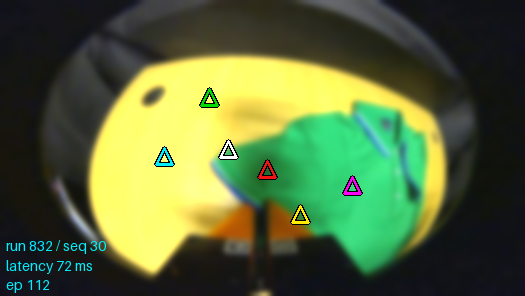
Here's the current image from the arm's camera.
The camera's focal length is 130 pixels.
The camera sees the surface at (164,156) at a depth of 14 centimetres.
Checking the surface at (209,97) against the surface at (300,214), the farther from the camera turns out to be the surface at (209,97).
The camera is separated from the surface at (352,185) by 15 centimetres.
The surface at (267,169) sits 15 centimetres from the camera.
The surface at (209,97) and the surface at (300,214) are 21 centimetres apart.
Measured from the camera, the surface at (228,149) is 15 centimetres away.
